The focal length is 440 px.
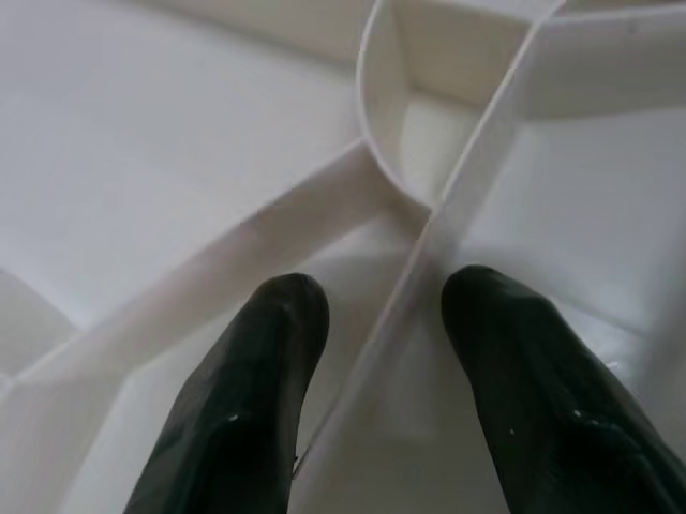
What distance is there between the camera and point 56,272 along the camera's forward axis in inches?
5.09

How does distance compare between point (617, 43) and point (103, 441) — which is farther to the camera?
point (103, 441)

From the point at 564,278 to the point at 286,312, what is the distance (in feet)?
0.222

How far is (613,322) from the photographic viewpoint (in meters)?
0.096

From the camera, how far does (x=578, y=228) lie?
107 mm

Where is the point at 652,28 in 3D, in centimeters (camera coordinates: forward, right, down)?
(8.4, 5.9, -4.3)

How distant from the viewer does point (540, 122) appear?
0.109m

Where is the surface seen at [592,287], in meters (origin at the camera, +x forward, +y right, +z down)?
(0.101, 0.058, 0.008)

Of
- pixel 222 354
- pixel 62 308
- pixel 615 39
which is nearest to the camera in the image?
pixel 222 354

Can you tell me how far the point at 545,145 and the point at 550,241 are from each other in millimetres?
24

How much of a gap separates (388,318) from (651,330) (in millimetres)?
54

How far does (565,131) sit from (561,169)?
10 millimetres

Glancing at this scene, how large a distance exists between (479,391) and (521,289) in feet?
0.069

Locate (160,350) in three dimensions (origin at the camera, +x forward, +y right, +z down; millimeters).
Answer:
(124, -52, 27)

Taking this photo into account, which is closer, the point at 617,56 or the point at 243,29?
the point at 617,56

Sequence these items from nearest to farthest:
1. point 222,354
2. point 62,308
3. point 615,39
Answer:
point 222,354, point 615,39, point 62,308

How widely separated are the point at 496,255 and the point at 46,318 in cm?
12.6

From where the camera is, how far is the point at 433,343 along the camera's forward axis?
0.331 feet

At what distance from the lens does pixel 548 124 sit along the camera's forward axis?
0.109 meters

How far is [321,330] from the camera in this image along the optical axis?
9.0cm

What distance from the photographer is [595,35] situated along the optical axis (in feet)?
0.286

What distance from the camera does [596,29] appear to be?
3.39 inches
